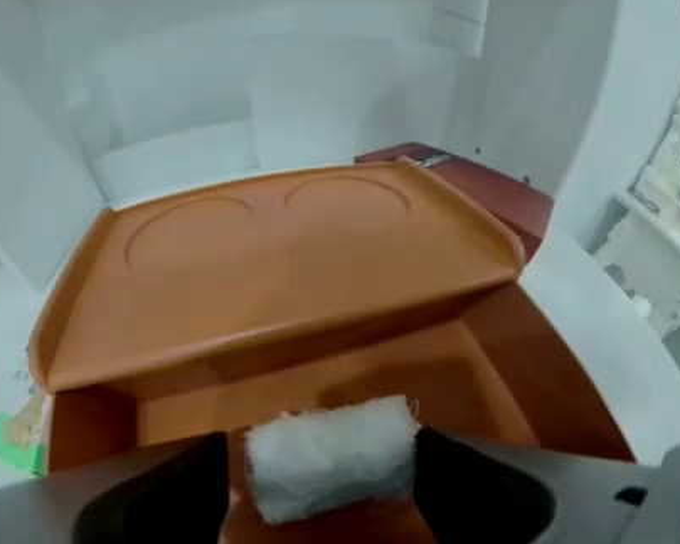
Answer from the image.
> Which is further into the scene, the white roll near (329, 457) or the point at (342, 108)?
The point at (342, 108), it's more distant.
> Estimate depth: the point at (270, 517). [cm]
The camera is 6.7 centimetres from the point at (270, 517).
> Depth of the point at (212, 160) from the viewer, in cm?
That's 38.9 centimetres.
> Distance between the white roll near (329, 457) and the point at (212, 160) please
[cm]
It's about 45.5 centimetres.
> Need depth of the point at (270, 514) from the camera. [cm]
6.7 centimetres, roughly.
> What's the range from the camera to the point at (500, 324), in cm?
13.8 centimetres from the camera.
